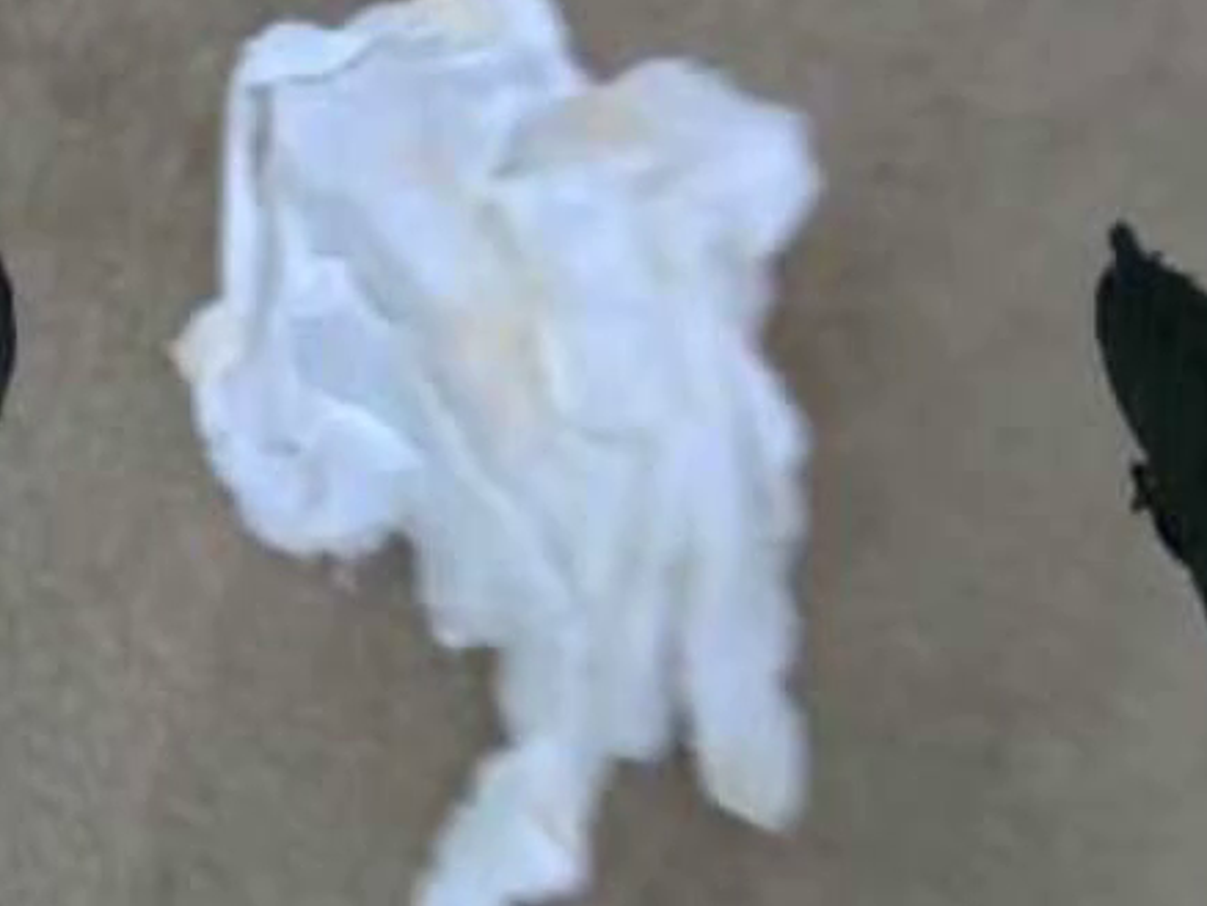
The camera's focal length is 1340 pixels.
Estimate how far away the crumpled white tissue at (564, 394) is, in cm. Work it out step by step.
Actual size ≈ 8.4 cm
Edge pixels: (245, 520), (766, 316)
Apparent size = √((766 - 245)² + (520 - 316)²) = 560 px
Depth = focal length × actual size / apparent size = 1340 × 8.4 / 560 = 20.1 cm
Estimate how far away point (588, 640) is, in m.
0.199
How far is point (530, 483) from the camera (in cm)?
20.0
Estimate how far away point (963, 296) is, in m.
0.211
